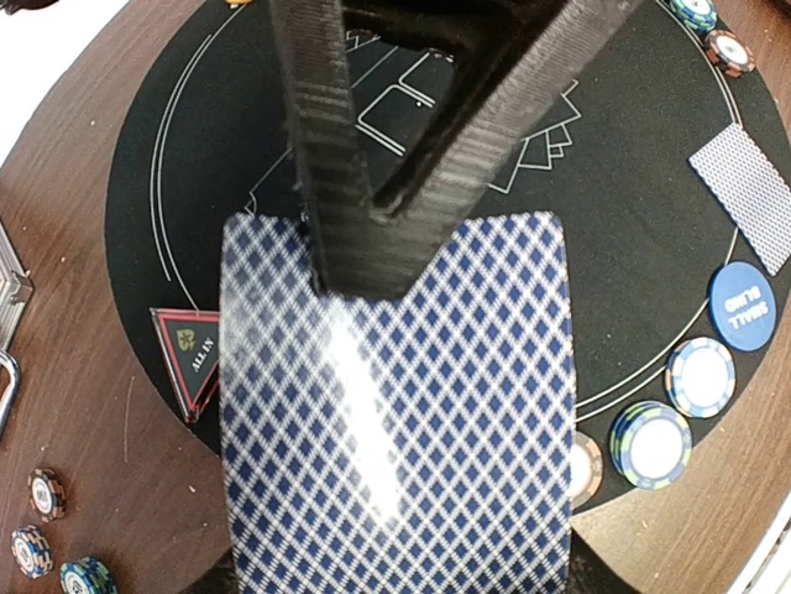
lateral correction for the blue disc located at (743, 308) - right
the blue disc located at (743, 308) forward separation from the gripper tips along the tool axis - 96 mm
